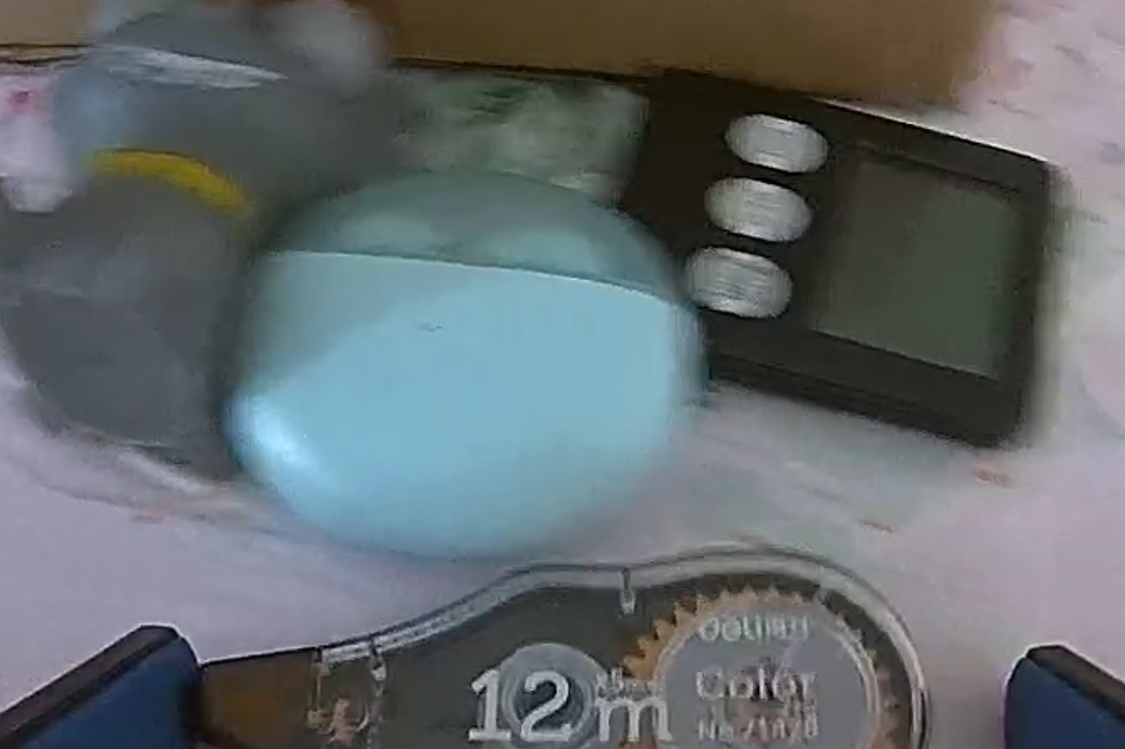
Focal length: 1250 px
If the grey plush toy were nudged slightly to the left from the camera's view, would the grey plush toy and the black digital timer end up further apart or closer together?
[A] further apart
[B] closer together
A
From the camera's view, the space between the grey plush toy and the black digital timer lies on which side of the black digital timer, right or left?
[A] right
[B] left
B
